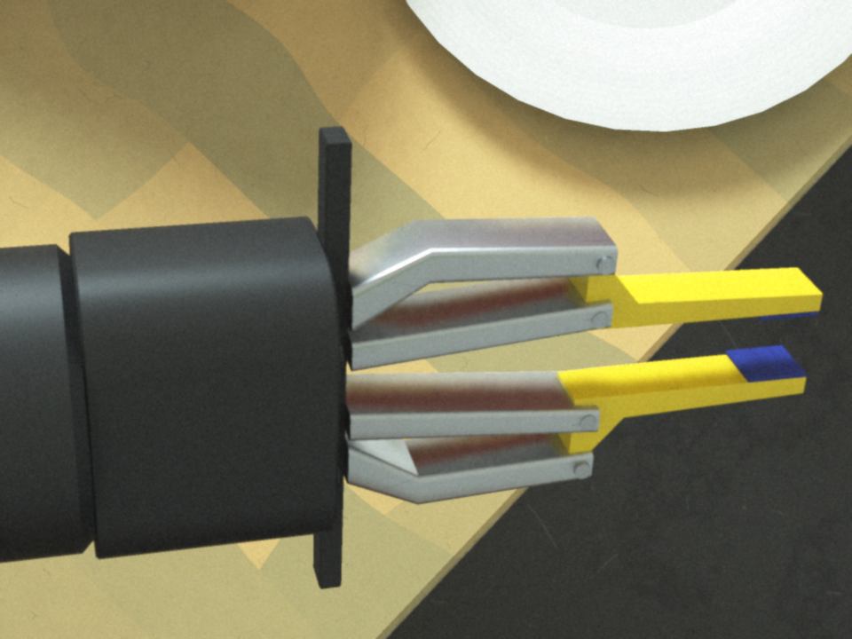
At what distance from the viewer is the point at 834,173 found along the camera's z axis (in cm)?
128.9

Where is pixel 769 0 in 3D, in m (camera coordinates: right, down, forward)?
(0.141, -0.132, 0.641)

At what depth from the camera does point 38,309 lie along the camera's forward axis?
336mm

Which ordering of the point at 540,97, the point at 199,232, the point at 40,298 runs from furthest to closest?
the point at 540,97, the point at 199,232, the point at 40,298

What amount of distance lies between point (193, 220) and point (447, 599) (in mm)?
647

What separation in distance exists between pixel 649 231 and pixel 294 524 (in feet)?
0.967

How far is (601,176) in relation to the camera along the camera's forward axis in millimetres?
630

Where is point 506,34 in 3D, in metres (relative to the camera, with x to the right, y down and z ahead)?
(0.033, -0.116, 0.631)

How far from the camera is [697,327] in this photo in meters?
1.258

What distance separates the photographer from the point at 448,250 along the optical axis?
0.362 metres

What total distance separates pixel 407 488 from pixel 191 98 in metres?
0.292

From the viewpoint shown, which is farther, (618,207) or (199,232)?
(618,207)

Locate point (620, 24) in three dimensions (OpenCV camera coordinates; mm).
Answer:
(80, -122, 641)

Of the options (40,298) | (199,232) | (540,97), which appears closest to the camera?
(40,298)

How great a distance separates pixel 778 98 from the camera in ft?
2.039

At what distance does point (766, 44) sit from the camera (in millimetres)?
632

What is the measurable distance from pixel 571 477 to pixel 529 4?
0.954 ft

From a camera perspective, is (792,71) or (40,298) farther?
(792,71)

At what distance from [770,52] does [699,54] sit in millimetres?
28

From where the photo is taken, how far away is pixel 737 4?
2.109 ft

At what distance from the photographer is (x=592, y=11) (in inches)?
25.28

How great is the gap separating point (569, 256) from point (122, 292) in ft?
0.346

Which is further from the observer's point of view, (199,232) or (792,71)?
(792,71)
